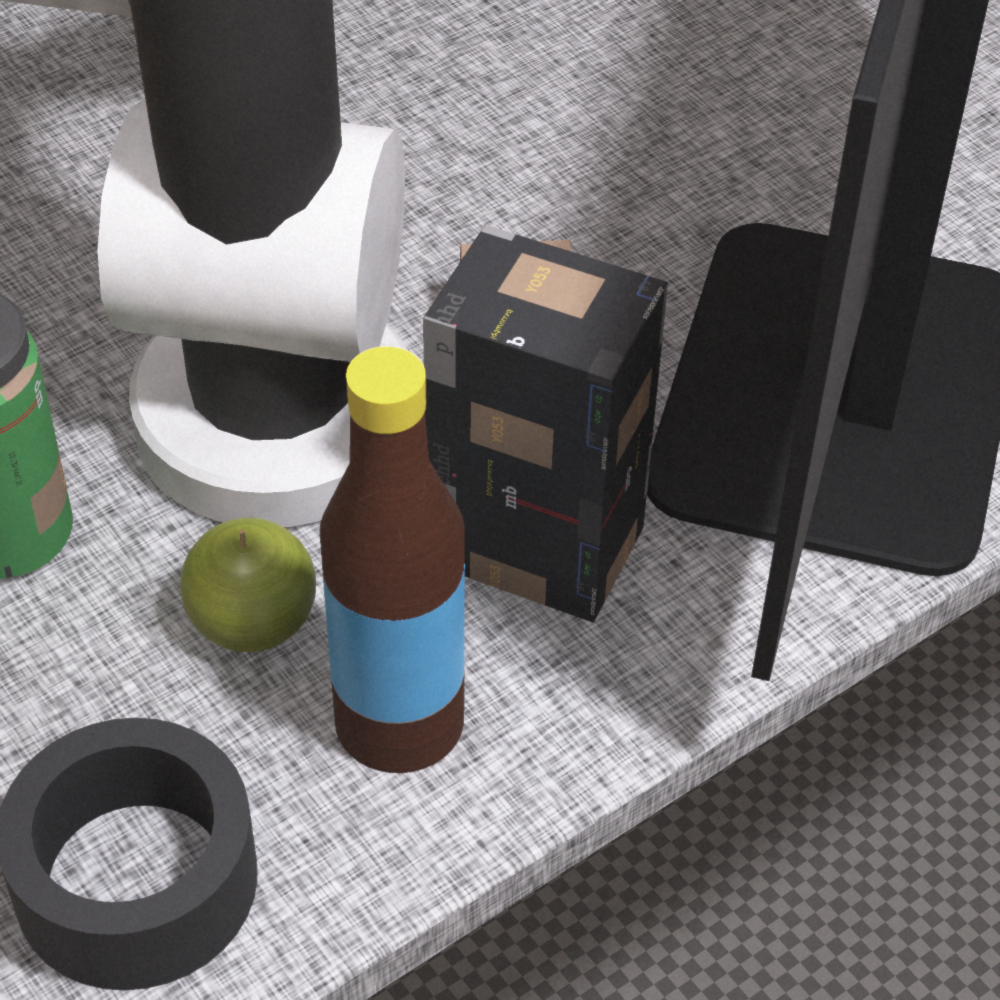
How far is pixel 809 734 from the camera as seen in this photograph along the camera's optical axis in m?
1.876

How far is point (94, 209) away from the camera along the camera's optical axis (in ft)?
3.997

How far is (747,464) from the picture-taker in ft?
3.569

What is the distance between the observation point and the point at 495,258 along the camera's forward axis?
0.950m

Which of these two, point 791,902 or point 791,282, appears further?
point 791,902

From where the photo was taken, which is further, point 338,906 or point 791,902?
point 791,902

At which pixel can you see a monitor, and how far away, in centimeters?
[886, 424], 110.1 centimeters

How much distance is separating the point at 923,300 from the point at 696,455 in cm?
17.2

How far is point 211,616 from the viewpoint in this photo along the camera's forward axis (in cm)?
98.5

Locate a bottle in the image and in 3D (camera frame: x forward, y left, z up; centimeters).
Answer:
[393, 577], at (87.0, 4.3, -3.1)

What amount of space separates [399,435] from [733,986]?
1.008m

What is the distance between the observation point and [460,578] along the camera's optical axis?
2.958 feet

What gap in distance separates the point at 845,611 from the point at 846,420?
0.116 metres

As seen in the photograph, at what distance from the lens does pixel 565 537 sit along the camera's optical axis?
99.5 centimetres

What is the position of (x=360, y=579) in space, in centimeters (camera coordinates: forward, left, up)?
(87.4, 5.7, -3.2)

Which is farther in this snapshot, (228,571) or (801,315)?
(801,315)

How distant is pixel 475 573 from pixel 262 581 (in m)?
0.116

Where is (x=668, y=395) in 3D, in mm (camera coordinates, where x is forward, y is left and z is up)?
(1120, -88, 54)

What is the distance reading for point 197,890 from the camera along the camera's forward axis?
883 mm
